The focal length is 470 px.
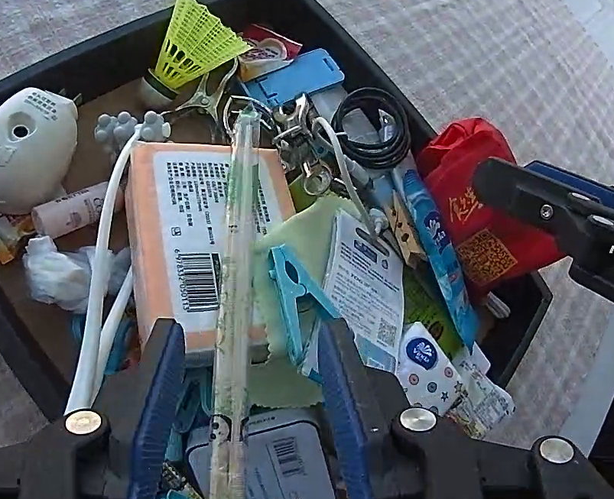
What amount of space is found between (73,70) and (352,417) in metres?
0.263

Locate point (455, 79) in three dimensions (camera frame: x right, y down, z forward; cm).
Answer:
(16.6, -18.2, 47.2)

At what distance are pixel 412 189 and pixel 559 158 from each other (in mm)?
333

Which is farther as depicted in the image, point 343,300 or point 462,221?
point 462,221

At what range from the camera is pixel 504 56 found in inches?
21.42

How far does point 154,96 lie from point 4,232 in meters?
0.131

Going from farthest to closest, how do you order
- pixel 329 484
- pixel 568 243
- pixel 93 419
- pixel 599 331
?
1. pixel 599 331
2. pixel 329 484
3. pixel 568 243
4. pixel 93 419

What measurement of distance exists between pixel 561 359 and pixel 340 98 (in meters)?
0.330

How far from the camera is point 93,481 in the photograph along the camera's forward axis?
65 millimetres

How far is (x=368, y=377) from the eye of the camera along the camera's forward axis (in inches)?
3.75

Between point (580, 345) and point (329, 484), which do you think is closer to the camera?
point (329, 484)

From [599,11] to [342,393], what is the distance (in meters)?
1.266

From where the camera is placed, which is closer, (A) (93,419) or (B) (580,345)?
(A) (93,419)

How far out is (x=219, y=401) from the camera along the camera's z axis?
7.35 inches

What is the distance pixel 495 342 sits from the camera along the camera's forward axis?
347 mm

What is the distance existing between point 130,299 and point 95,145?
0.119 metres

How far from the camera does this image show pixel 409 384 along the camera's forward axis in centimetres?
24.4

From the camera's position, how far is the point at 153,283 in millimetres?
199

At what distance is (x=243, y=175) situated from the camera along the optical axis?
23.9 centimetres

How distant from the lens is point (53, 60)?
9.18 inches

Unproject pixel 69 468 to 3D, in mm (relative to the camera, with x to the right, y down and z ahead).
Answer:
(-38, 37, 64)

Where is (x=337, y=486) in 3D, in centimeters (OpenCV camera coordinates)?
(2.0, 13.1, 23.5)

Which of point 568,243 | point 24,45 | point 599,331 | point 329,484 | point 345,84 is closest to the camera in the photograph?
point 568,243
